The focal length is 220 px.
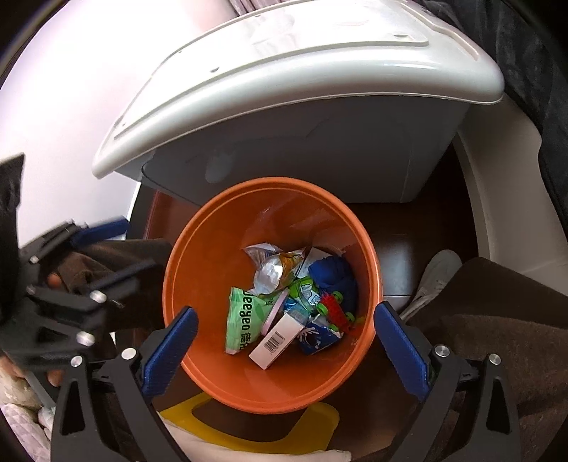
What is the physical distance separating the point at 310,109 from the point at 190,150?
0.17m

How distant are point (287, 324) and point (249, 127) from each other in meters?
0.24

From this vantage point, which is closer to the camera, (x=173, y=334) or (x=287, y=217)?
(x=173, y=334)

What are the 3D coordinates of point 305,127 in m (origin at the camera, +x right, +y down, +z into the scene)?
(0.021, -0.127, 0.211)

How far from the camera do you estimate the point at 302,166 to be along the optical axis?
0.995 ft

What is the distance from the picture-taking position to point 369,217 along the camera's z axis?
0.43 m

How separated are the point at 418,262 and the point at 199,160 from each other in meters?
0.43

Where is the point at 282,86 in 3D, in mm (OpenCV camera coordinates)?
(-3, -126, 140)

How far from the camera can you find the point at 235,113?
0.16 m

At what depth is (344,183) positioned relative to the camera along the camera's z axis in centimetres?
34.7

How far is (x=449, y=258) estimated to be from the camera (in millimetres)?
319

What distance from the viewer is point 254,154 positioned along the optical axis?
276mm

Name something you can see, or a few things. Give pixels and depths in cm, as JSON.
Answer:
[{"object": "white shoe", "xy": [437, 281], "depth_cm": 30.6}, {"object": "white container", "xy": [320, 89], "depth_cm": 13.4}, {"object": "green packet", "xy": [245, 320], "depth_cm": 27.7}, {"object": "silvery wrapper", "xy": [270, 274], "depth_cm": 29.2}, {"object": "barcode box", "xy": [275, 341], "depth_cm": 27.2}]

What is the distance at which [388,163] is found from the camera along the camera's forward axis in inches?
10.35

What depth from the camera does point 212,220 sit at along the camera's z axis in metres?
0.25

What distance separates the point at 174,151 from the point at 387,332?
31.7cm

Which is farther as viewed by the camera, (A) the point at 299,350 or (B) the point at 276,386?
(A) the point at 299,350

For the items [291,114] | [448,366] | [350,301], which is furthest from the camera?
[350,301]
